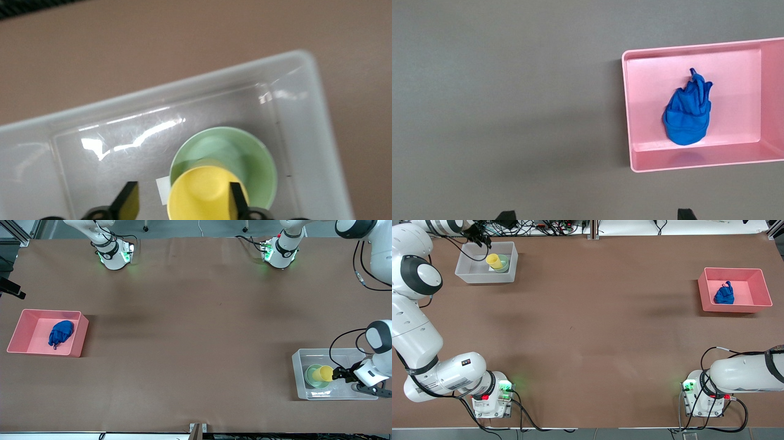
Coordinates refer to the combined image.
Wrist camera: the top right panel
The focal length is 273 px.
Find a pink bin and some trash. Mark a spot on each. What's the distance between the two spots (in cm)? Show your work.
Pink bin: pixel (705, 159), depth ≈ 56.6 cm
Trash: pixel (687, 114), depth ≈ 59.9 cm
Difference in the image plane ≈ 9.9 cm
Depth difference = 59.9 − 56.6 = 3.3 cm
Distance = √(difference in the image plane² + depth difference²) = √(9.9² + 3.3²) = 10.4 cm
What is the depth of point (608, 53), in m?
0.60
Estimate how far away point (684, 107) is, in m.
0.60
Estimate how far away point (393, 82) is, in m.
0.62
